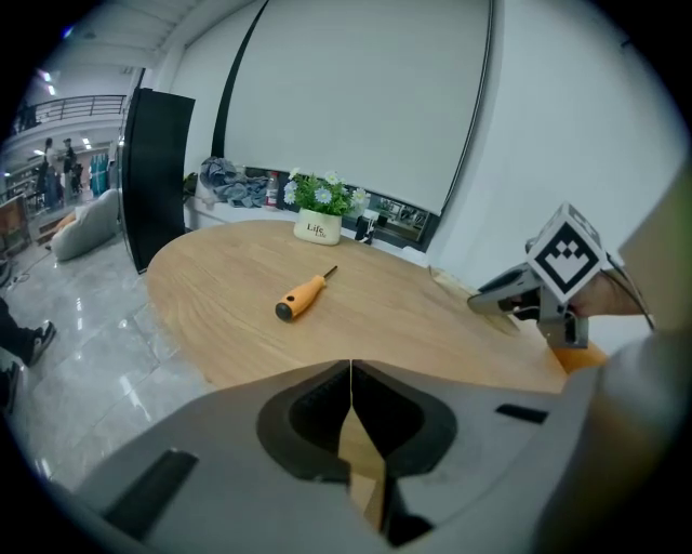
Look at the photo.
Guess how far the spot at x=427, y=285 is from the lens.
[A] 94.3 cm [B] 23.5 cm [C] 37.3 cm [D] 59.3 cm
[C] 37.3 cm
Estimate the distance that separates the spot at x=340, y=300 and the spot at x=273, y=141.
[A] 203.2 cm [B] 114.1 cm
[B] 114.1 cm
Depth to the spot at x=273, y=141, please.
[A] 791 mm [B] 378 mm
[A] 791 mm
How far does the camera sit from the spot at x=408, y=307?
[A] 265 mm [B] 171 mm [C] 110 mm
[A] 265 mm
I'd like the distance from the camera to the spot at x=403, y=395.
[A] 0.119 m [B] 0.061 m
[B] 0.061 m
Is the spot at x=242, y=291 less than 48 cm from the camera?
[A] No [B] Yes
[B] Yes
